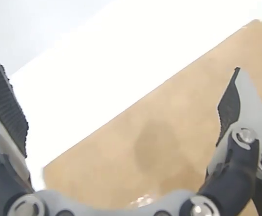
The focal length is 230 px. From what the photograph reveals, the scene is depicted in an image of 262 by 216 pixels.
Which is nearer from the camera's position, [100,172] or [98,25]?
[100,172]

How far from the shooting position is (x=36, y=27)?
4.820 feet

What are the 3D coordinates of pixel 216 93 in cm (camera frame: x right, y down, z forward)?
(8.9, -1.5, 25.0)

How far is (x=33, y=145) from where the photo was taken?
491 millimetres

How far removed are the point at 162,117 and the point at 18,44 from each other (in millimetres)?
1504

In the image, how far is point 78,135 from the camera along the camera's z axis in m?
0.469

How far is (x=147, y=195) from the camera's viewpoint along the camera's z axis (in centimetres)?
24.7

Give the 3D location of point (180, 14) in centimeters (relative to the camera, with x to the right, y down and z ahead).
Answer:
(10.8, -20.0, 48.1)

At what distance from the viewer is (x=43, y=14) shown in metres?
1.491

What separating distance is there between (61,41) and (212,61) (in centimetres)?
40.8

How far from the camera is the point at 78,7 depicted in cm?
141.9

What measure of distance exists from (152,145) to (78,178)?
90mm

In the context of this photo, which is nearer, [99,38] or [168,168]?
[168,168]

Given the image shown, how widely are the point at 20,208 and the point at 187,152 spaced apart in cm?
19.8

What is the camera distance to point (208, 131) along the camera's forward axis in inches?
9.58

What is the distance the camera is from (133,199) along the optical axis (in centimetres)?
25.1

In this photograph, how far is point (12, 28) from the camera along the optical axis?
60.36 inches

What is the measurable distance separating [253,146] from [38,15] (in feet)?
5.578

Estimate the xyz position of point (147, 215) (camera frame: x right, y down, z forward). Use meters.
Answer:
(0.004, 0.029, 0.069)

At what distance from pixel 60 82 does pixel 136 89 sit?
7.09 inches
